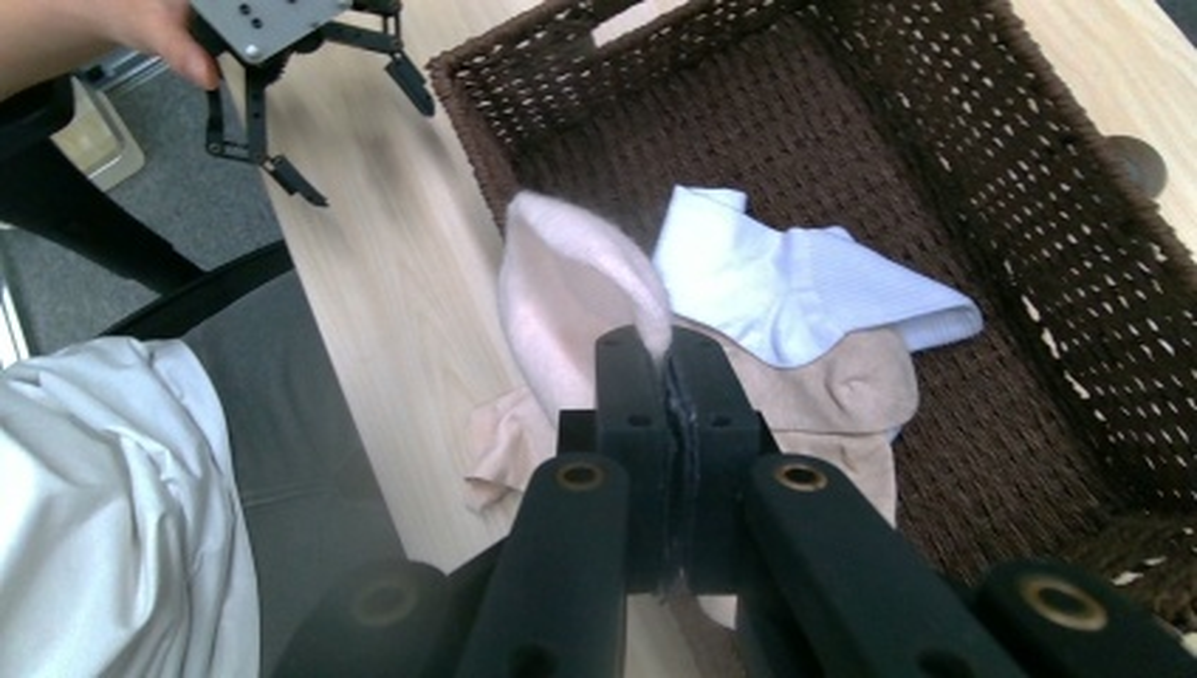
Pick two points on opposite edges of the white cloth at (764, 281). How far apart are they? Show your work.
True span: about 17.7 cm
Edges: (659, 243), (937, 344)
Apparent span = sqrt((937 - 659)^2 + (344 - 243)^2) = 296 px
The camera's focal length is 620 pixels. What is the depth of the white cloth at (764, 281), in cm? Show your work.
Distance from the camera = focal length * true span / apparent span = 620 * 17.7 / 296 = 37.1 cm
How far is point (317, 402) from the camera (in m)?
0.509
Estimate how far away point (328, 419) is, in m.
0.513
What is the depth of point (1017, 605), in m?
0.053
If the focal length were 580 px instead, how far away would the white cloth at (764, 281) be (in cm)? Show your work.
Distance from the camera = focal length * true span / apparent span = 580 * 17.7 / 296 = 34.7 cm
